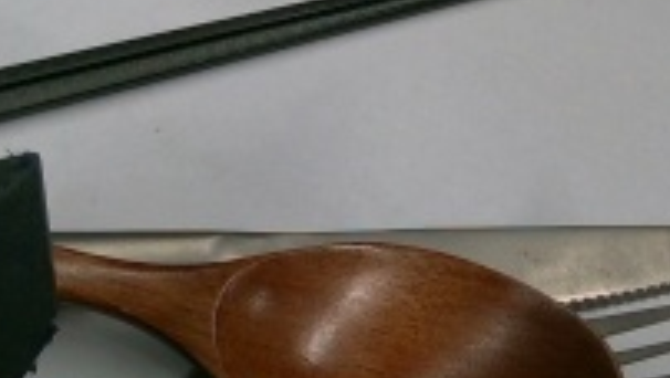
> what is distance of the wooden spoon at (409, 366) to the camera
About 12 cm
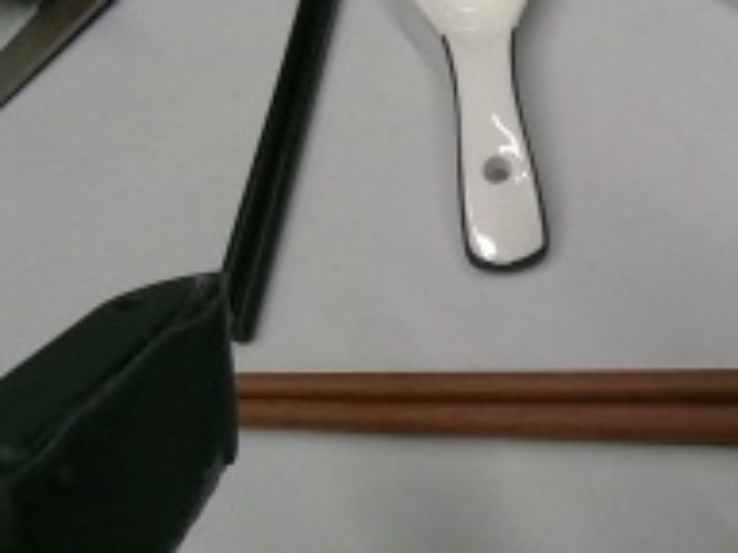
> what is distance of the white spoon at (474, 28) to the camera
About 20 cm
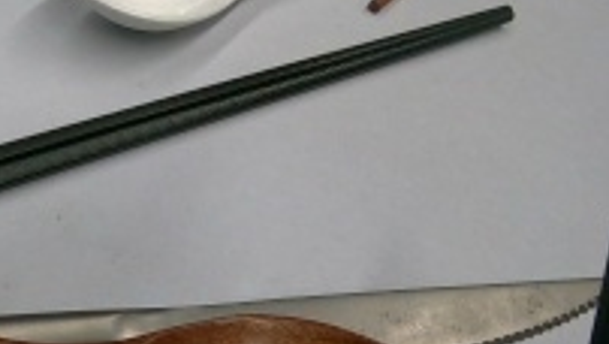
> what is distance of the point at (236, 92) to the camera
About 19 cm
